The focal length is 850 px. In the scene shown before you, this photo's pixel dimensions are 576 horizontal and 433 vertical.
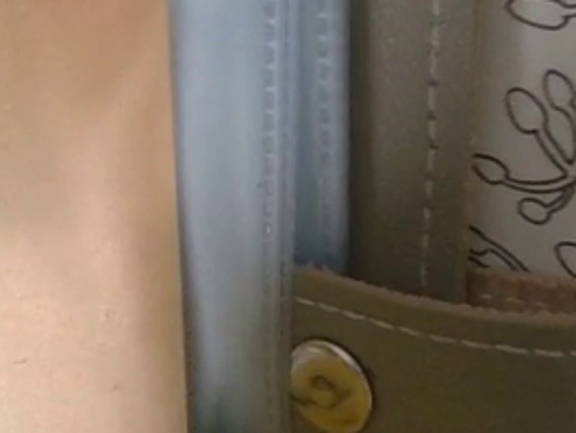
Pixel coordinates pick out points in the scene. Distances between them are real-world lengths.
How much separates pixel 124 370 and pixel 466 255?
3.7 cm

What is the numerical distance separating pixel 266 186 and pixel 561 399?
0.032 m

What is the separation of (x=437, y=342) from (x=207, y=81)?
3.2 cm

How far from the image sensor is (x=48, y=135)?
0.278 ft

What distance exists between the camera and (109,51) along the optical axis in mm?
81

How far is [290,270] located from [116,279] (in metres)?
0.019

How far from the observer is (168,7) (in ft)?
0.257

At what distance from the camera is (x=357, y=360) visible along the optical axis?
8.1cm

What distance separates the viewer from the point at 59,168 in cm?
8.5

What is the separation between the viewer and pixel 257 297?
0.276 feet

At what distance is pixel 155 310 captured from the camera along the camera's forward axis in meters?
0.087

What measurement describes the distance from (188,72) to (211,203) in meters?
0.013

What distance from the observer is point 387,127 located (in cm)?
8.2

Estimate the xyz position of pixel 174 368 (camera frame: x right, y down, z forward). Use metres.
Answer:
(-0.012, 0.016, 0.089)

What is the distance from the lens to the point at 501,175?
8.6 centimetres

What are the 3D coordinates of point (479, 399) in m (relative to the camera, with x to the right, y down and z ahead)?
(0.016, 0.016, 0.077)

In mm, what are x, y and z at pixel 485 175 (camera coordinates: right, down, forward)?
(19, -4, 87)
